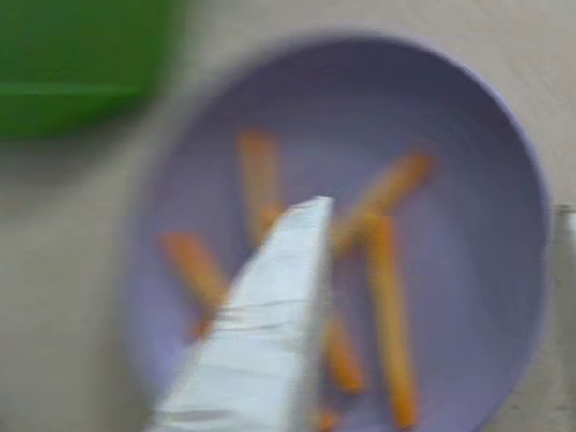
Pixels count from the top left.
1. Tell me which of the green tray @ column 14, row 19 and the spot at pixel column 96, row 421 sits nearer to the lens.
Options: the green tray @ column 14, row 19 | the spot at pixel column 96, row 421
the spot at pixel column 96, row 421
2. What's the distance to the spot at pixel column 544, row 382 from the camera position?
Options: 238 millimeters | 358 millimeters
238 millimeters
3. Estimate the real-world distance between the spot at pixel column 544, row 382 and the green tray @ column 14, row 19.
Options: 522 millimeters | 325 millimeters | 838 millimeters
325 millimeters
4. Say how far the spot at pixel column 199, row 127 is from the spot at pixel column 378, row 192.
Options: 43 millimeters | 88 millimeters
88 millimeters
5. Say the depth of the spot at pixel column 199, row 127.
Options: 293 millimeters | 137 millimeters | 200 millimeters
293 millimeters
